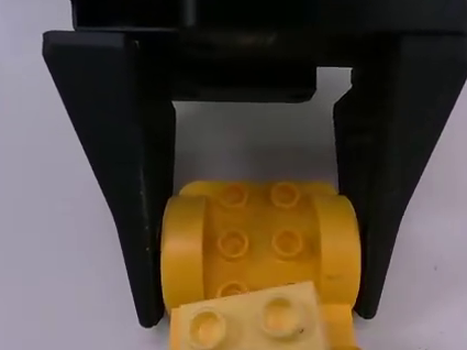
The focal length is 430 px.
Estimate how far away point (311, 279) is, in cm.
11.9
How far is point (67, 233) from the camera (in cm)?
15.2
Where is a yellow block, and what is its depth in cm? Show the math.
Location: (235, 238)
Edges: (161, 246), (359, 244)
Span in the image = sqrt((359 - 161)**2 + (246 - 244)**2) = 198 px
Physical span ~ 5.4 cm
Distance from the camera = focal length * physical span / span in the image = 430 * 5.4 / 198 = 11.7 cm
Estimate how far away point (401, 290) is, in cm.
14.8
